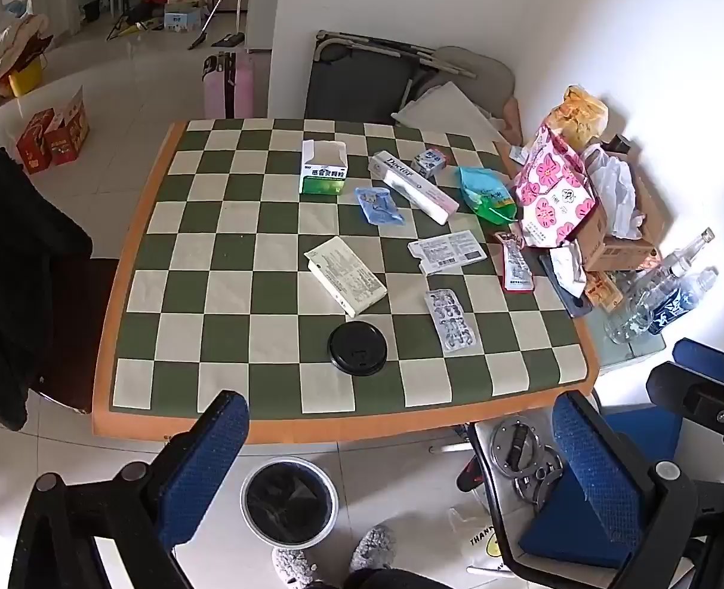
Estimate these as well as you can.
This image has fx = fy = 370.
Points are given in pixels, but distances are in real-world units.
### Please estimate how far the point at (x=631, y=426) lies from the point at (x=581, y=275). Roughly is fine.
It's about 44 centimeters.

### i need the depth for the point at (x=338, y=428)
Roughly is fine.
About 49 centimeters from the camera.

### I need the depth offset of the point at (x=109, y=234) relative to the point at (x=597, y=494), please. Roughly is fine.
The gap is 128 centimeters.

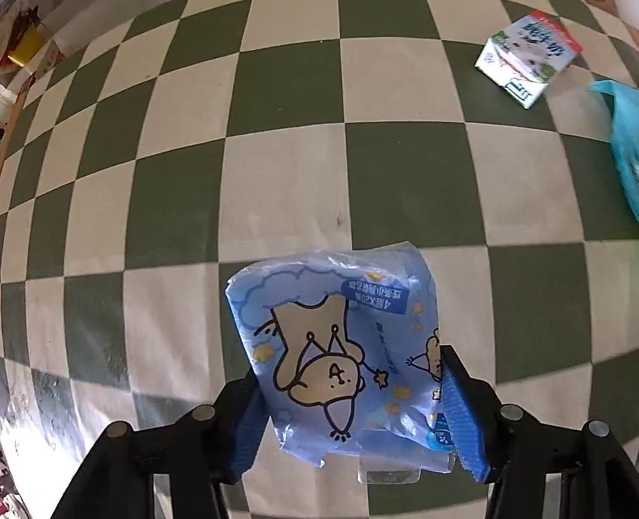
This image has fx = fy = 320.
### Please estimate how far the point at (x=159, y=180) lies from the point at (x=508, y=373). Roughly is fine.
It's about 29 centimeters.

### i need the depth for the point at (x=213, y=143)
Roughly is fine.
About 22 centimeters from the camera.

### I need the depth offset of the point at (x=316, y=54) relative to the point at (x=389, y=452), please. Roughly is fine.
The gap is 13 centimeters.

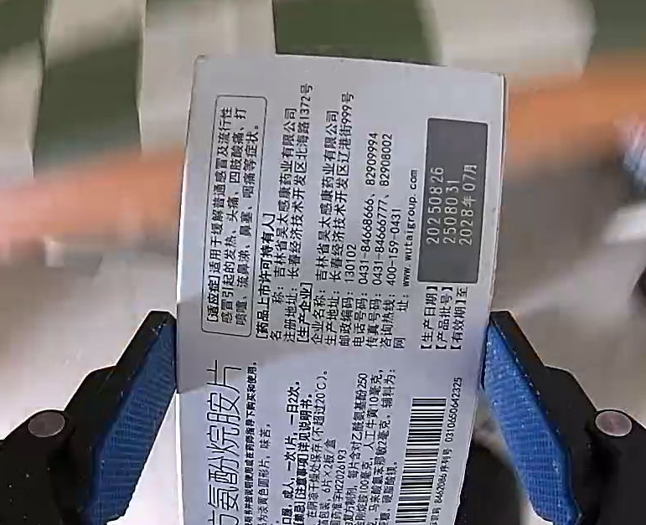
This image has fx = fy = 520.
### Please estimate how far the point at (x=376, y=447) lies from the point at (x=176, y=524). Roughly is fine.
It's about 107 centimeters.

### i need the depth for the point at (x=497, y=93)
Roughly is fine.
About 10 centimeters from the camera.

### I need the depth offset of the point at (x=602, y=125) relative to the point at (x=197, y=306), please. Roughly is fine.
The gap is 11 centimeters.

